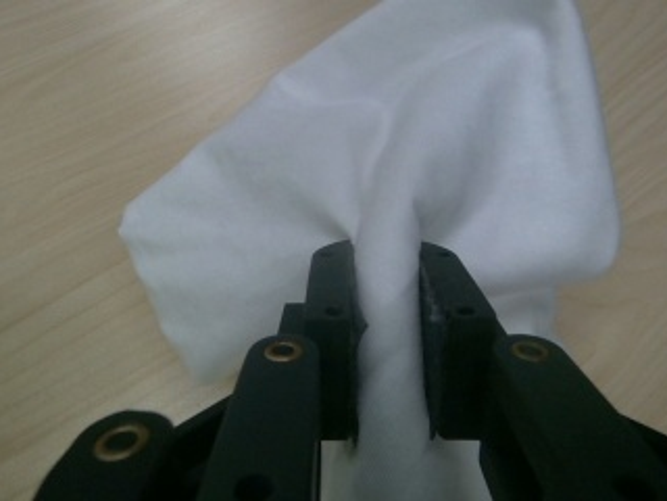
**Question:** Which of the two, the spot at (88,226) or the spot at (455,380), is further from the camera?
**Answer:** the spot at (88,226)

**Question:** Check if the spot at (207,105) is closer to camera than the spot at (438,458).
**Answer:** no

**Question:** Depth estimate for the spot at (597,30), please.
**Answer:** ~25.9 centimetres

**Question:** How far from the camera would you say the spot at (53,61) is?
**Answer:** ~24.7 centimetres

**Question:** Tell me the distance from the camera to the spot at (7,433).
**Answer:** ~15.9 centimetres

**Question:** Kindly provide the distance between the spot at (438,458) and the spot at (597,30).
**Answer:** ~27.8 centimetres

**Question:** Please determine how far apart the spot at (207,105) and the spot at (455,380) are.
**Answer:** ~20.1 centimetres

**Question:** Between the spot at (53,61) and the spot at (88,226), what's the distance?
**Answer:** ~11.5 centimetres

